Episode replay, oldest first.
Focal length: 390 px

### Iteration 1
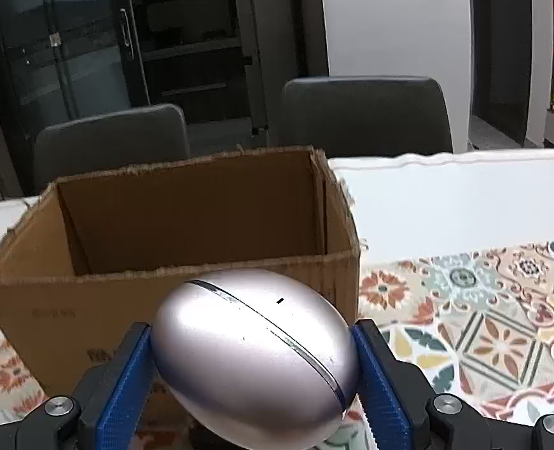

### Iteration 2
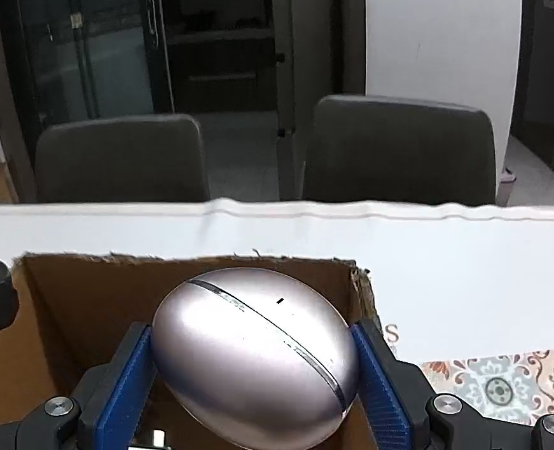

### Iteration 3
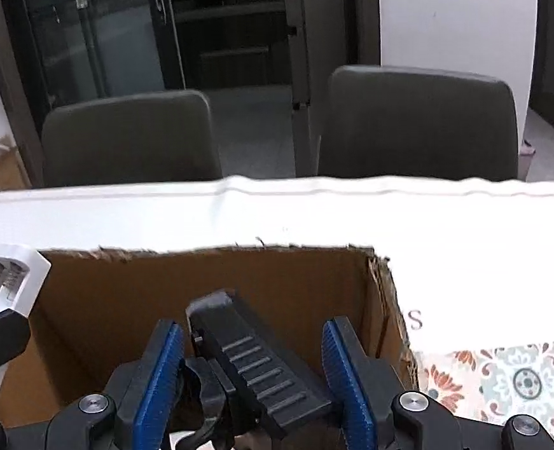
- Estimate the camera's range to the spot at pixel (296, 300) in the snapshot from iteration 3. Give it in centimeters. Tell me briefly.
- 21.8 cm or so.
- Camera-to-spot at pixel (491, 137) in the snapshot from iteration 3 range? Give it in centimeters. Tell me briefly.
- It's roughly 63.2 cm from the lens.
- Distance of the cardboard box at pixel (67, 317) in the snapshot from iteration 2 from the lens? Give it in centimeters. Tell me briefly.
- 25.7 cm, roughly.
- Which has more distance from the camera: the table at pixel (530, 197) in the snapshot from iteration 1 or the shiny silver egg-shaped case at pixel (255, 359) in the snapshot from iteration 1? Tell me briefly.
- My answer is the table.
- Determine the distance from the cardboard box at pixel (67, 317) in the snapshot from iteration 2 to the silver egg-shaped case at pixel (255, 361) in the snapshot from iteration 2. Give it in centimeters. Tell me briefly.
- That's roughly 22.8 cm.
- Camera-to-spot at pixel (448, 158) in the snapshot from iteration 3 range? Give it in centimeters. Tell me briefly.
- Depth: 65.5 cm.
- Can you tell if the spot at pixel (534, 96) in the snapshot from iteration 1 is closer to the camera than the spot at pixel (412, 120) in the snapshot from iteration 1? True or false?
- false
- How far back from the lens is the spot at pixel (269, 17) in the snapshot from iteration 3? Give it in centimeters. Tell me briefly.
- I'd say 280.1 cm.
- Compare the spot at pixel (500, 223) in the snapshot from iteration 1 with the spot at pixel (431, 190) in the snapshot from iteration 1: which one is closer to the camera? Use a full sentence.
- That would be the spot at pixel (500, 223) in the snapshot from iteration 1.
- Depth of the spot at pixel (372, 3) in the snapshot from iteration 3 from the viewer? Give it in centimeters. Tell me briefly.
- Looks like 108.3 cm.
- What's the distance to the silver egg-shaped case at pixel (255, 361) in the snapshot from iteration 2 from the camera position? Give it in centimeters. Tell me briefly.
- It's roughly 9.0 cm from the lens.
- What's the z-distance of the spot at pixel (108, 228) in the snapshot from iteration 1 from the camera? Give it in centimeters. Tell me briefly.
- Depth: 32.7 cm.
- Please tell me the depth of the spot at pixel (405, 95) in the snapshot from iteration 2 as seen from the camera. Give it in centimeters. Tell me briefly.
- Somewhere near 126.8 cm.
